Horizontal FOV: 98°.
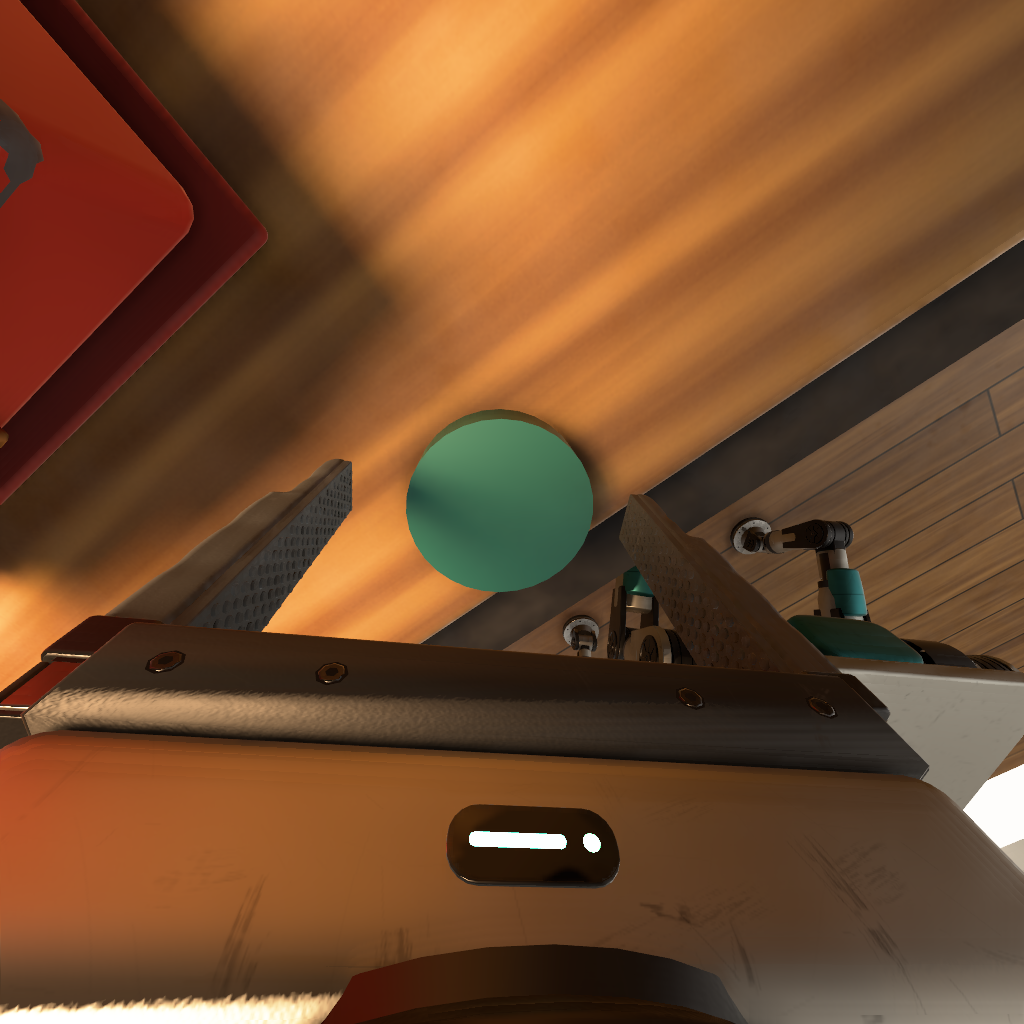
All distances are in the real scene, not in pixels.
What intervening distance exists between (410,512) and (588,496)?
0.311ft

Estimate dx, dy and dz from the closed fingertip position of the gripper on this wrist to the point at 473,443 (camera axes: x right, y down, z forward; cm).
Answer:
(-1.0, -2.9, 1.2)

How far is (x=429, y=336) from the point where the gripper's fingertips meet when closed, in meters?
0.093

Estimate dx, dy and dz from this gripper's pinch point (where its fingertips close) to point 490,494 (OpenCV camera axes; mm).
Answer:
(-2, -4, 23)

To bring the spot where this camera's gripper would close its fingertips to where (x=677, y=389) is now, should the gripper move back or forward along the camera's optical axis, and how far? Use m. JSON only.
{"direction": "forward", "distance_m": 0.034}

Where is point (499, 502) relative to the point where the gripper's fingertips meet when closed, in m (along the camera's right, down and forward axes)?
(0.003, 0.000, 0.025)

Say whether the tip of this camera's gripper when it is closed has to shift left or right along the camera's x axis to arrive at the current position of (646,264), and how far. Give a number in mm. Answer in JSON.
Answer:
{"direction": "right", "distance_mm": 76}

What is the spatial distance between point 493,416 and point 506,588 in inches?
3.85

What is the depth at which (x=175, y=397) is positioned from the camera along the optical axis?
9.05 inches

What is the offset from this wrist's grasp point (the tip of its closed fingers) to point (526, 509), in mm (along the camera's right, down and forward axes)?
(17, 4, 27)

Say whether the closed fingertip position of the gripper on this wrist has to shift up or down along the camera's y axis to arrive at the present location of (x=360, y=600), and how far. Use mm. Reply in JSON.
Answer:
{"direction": "down", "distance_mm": 62}

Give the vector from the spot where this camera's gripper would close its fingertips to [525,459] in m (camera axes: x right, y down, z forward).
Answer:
(0.016, -0.022, 0.016)

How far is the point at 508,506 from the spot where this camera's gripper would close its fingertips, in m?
0.027

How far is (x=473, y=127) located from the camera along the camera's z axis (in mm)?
193

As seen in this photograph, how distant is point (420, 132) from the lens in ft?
0.632

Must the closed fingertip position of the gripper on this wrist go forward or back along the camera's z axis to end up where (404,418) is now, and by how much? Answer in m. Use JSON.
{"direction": "forward", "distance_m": 0.032}

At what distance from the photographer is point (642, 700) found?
0.072m

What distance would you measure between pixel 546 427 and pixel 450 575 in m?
0.098

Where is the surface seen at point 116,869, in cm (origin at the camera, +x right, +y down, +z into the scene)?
(-3.7, 3.4, 4.1)

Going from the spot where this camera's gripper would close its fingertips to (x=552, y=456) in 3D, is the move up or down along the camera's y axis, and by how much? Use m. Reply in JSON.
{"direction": "up", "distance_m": 0.023}
